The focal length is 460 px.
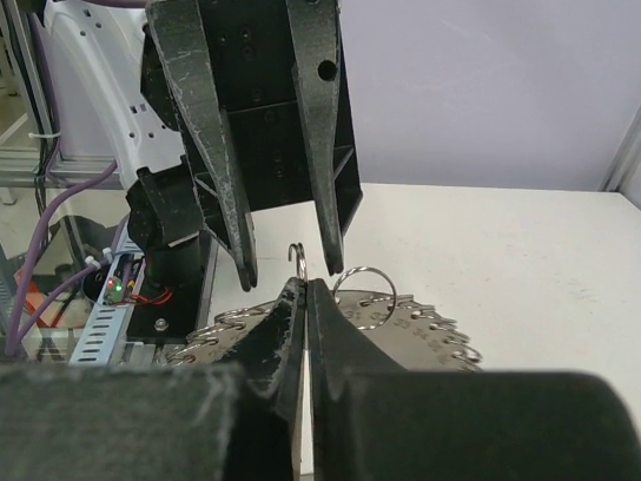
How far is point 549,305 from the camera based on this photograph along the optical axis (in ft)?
1.87

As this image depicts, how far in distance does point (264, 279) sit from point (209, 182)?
36.4 centimetres

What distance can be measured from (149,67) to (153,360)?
27.9cm

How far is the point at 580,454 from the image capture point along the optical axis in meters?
0.03

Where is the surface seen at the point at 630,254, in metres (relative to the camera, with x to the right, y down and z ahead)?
(0.458, 0.020, 0.679)

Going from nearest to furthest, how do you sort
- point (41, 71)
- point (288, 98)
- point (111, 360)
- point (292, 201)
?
1. point (288, 98)
2. point (292, 201)
3. point (111, 360)
4. point (41, 71)

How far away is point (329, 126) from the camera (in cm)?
17.7

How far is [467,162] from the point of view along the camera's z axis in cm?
83.7

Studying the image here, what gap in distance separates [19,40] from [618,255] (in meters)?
0.91

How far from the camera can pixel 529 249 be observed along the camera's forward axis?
0.67 m

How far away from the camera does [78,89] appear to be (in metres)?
0.70

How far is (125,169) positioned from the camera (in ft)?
1.48

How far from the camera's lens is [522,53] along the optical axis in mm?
726

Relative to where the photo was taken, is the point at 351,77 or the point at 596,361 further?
the point at 351,77

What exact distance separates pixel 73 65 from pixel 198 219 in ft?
0.63

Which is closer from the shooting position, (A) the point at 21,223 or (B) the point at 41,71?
(B) the point at 41,71

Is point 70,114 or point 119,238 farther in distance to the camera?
point 70,114

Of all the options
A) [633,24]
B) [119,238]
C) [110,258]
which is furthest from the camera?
[633,24]

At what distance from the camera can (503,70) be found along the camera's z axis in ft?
2.43

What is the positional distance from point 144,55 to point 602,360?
0.55 meters

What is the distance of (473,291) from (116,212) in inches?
22.20

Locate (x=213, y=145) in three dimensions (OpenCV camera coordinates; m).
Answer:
(-0.041, -0.036, 0.175)

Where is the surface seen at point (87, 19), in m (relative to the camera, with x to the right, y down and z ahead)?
(-0.218, -0.207, 0.419)
